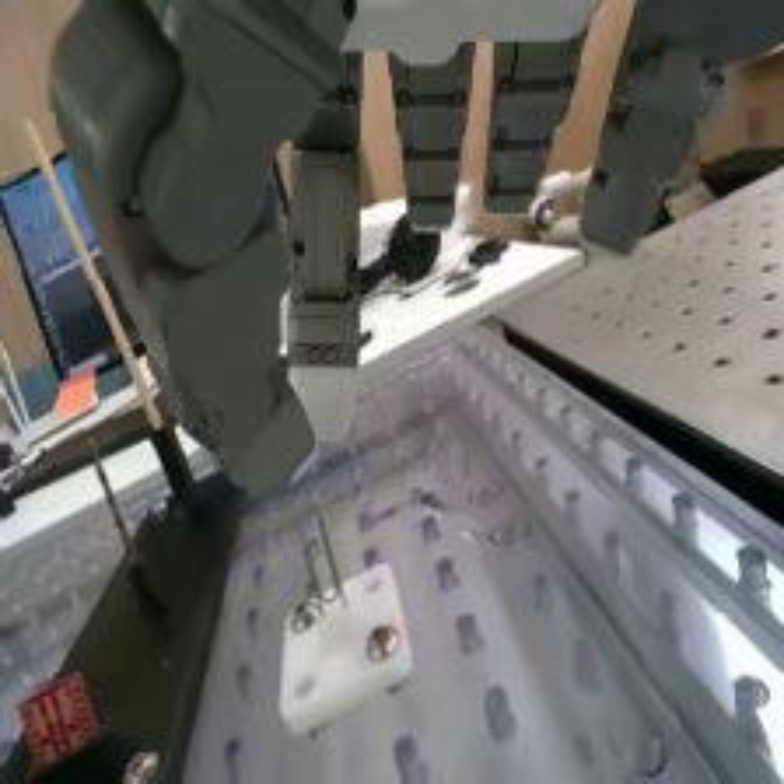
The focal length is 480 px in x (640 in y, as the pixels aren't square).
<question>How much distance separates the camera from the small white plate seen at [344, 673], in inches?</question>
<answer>~5.4 in.</answer>
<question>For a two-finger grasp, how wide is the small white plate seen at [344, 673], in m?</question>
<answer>~0.039 m.</answer>
